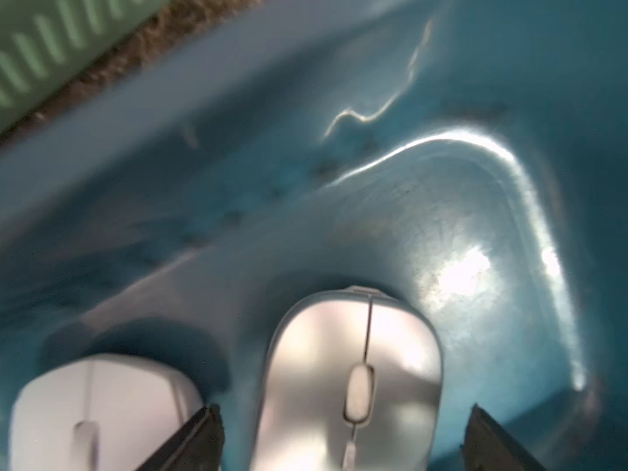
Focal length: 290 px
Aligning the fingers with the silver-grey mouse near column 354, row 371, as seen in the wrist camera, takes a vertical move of 0.02 metres up.
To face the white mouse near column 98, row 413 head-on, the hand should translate 0.08 metres to the left and 0.01 metres up.
